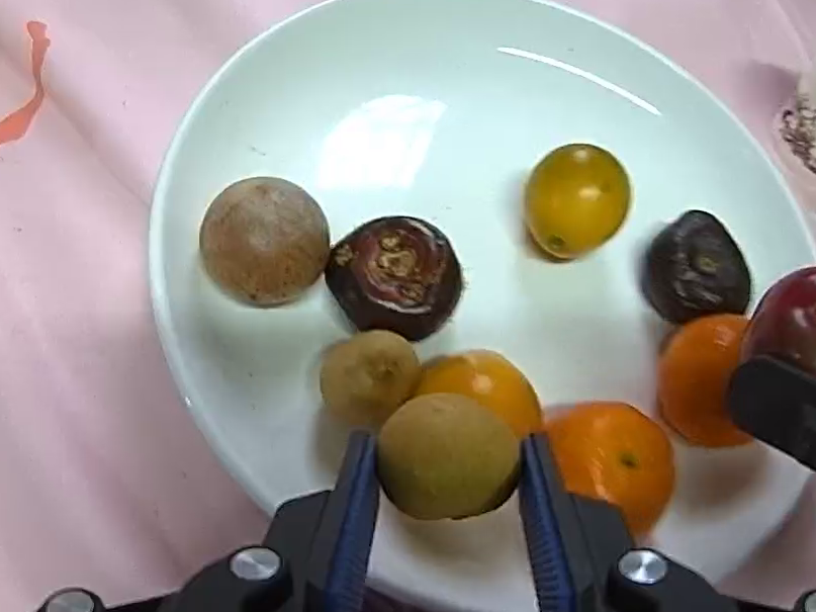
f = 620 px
### How far is the white plate seen at (421, 102) to the tan round fruit seen at (448, 462) (centimetres)? No need to be exact.
approximately 18 cm

### Along the viewing direction, how far away is the tan round fruit seen at (448, 462) (centimetres)? No need to be exact.
approximately 11 cm

